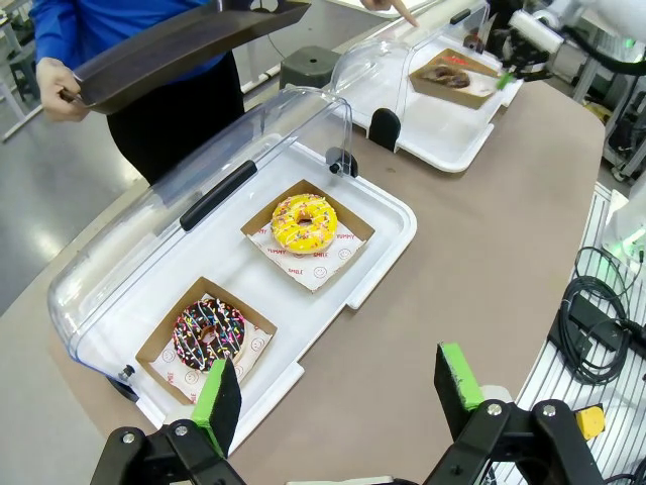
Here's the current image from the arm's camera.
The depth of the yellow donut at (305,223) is 52cm.
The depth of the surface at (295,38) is 231cm.
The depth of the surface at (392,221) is 53cm.
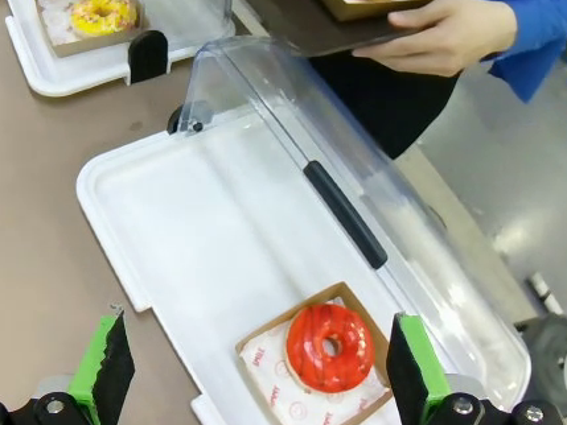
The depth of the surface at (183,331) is 46cm.
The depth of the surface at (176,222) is 51cm.
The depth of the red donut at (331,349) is 47cm.
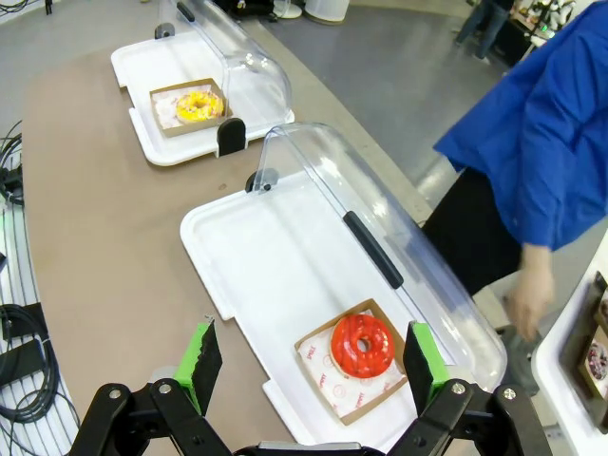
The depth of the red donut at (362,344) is 46cm.
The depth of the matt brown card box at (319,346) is 47cm.
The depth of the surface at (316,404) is 43cm.
